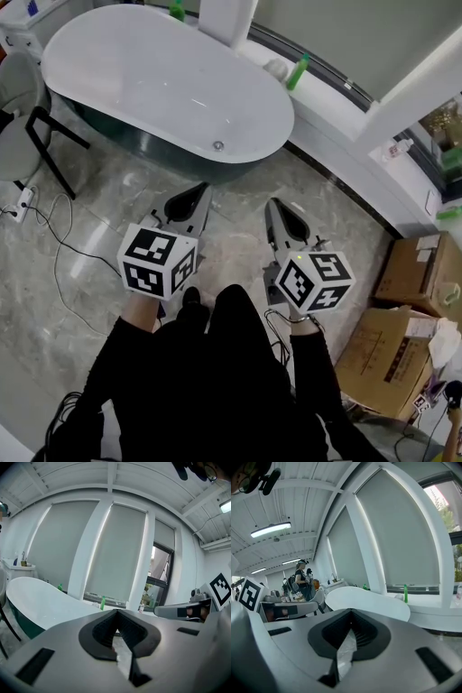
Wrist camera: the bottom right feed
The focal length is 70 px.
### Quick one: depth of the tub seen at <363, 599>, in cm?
Estimated at 118.1 cm.

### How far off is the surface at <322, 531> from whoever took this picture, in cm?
It's roughly 212.2 cm from the lens.

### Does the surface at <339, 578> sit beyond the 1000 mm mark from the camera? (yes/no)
yes

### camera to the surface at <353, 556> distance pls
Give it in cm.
Around 144.3 cm.

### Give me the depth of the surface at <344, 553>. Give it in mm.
The depth is 1665 mm.

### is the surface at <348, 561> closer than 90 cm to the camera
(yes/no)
no

